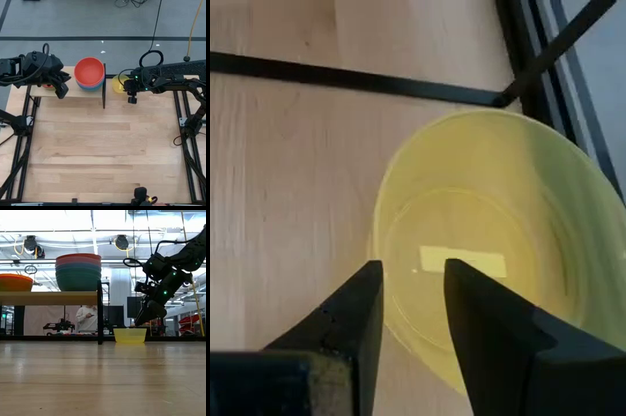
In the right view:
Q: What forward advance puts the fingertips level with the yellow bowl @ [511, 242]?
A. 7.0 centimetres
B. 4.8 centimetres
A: A.
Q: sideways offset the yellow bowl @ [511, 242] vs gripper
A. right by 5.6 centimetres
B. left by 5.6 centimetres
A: A.
